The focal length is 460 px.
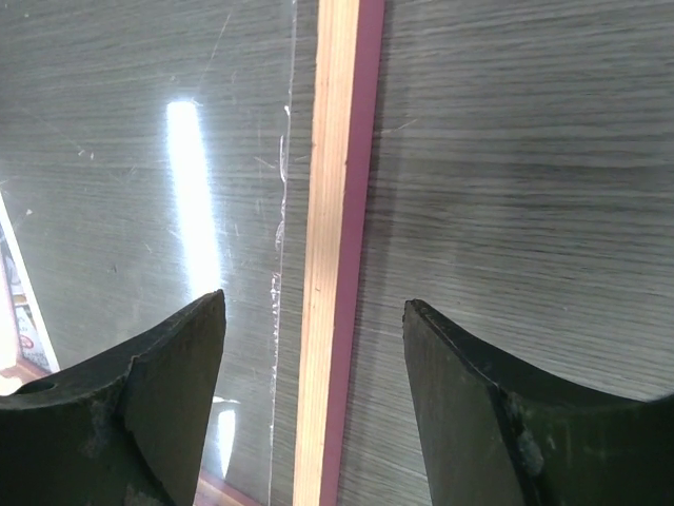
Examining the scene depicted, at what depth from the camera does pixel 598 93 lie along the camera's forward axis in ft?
0.46

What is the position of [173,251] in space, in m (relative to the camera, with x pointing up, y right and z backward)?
(0.001, -0.093, -0.254)

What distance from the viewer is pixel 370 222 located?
7.43 inches

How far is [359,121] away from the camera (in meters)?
0.17

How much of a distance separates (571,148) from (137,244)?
23.1cm

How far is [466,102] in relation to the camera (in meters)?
0.16

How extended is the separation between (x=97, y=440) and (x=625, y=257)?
0.503 feet

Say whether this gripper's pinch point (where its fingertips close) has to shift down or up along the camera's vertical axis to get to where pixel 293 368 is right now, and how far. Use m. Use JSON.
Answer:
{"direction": "down", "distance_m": 0.041}

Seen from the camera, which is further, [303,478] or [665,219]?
[303,478]

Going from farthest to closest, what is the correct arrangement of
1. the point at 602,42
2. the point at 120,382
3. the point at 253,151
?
the point at 253,151 → the point at 602,42 → the point at 120,382

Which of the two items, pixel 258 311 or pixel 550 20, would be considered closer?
pixel 550 20

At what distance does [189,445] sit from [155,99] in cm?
18.3

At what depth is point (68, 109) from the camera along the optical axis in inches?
10.52

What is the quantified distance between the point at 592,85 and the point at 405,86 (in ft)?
0.20

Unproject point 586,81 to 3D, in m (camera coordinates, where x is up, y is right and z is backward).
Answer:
(0.052, 0.075, -0.140)

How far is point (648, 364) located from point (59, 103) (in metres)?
0.32

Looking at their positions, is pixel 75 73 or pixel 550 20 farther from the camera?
pixel 75 73

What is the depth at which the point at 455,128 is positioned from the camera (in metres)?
0.16

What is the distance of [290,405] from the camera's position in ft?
0.79

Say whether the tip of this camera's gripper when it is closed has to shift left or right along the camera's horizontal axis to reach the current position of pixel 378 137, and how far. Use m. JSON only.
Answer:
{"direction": "right", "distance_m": 0.025}

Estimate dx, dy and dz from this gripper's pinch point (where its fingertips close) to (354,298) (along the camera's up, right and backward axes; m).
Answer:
(-0.003, 0.016, -0.051)

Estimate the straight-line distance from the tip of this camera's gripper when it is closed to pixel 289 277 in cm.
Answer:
7.0

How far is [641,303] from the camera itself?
14.8 centimetres

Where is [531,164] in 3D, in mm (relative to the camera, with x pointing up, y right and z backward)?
(29, 64, -153)

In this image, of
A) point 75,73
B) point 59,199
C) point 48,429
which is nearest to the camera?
point 48,429

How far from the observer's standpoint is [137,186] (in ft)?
0.83

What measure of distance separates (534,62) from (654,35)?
0.03 m
